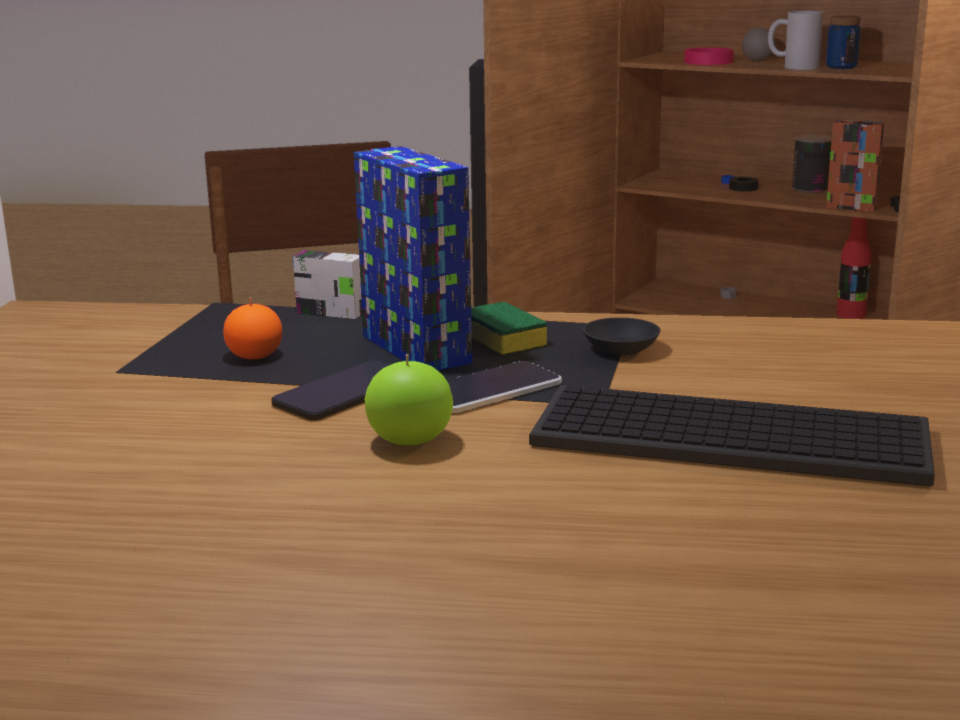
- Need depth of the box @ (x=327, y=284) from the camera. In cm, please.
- The camera is 154 centimeters from the box @ (x=327, y=284).
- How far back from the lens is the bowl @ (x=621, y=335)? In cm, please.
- 145 centimeters, roughly.
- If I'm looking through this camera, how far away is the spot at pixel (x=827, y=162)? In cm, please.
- About 257 centimeters.
